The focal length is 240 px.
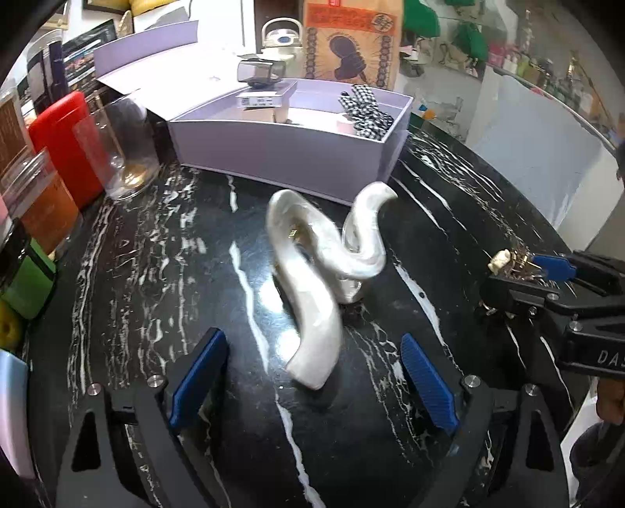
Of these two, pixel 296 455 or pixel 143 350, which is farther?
pixel 143 350

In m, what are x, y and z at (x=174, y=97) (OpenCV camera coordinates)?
(-0.166, -0.202, 0.203)

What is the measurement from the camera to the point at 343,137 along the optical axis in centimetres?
14.2

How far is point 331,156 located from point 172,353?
0.162 m

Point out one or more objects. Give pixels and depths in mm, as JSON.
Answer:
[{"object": "open lavender box", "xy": [288, 156], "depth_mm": 172}, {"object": "black marble table", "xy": [156, 273], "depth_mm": 143}]

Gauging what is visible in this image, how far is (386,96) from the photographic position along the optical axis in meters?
0.268

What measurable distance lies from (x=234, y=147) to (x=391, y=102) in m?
0.238

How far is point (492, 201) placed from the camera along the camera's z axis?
0.664ft

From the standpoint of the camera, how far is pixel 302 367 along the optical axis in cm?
8.2

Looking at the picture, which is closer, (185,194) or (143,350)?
(143,350)

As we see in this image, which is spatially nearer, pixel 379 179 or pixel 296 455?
pixel 296 455

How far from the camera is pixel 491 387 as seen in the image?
0.096m

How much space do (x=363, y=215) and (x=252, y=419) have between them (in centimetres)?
11.7

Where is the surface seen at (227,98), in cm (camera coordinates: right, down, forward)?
(-10.9, -21.5, 24.2)

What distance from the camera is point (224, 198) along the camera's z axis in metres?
0.191

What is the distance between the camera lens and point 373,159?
144 millimetres

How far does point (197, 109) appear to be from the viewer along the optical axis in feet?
0.698

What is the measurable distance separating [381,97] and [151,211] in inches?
12.85
